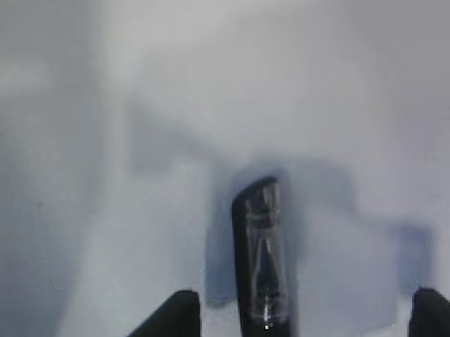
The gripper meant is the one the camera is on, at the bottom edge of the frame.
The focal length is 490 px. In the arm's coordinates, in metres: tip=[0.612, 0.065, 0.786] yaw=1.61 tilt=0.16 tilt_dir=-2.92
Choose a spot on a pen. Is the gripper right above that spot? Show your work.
Pen: pixel (260, 274)
Going straight down, the gripper lands at: (305, 305)
Gap right in the picture ≈ -0.012 m
Gap up in the picture ≈ 0.010 m
Picture right, in the arm's axes = (cos(yaw), sin(yaw)) = (cos(1.61), sin(1.61)) = (-0.039, 0.999)
Picture up, in the arm's axes = (-sin(yaw), cos(yaw)) = (-0.999, -0.039)
Move = gap right · picture right + gap up · picture up = -0.012 · (-0.039, 0.999) + 0.010 · (-0.999, -0.039) = (-0.010, -0.012) m
New position = tip + move = (0.612, 0.065) + (-0.010, -0.012) = (0.602, 0.053) m
Length of the move = √((-0.010)² + (-0.012)²) = 0.016 m
Lined up (within 0.02 m)? 0.016 < 0.02, so yes
